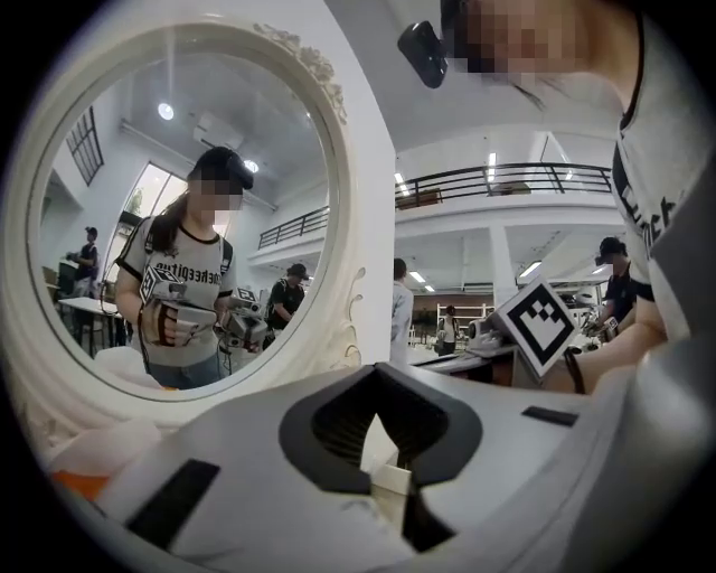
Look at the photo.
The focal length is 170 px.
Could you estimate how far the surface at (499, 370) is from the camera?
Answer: About 0.115 m.
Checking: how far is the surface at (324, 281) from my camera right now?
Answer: It's about 0.299 m away.
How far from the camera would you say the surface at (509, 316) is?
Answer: Its depth is about 0.113 m.
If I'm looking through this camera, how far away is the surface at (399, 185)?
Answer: Roughly 3.330 m.
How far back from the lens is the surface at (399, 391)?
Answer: About 0.077 m from the camera.
